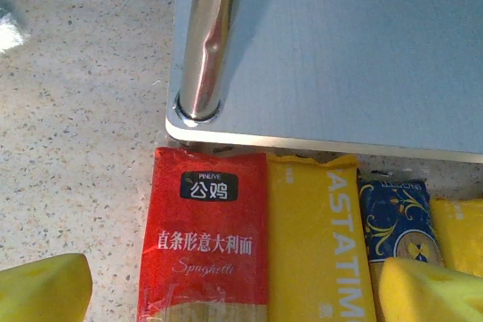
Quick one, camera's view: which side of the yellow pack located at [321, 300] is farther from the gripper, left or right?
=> Right.
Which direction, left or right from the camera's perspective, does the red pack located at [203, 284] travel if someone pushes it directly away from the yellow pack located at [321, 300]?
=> Left.
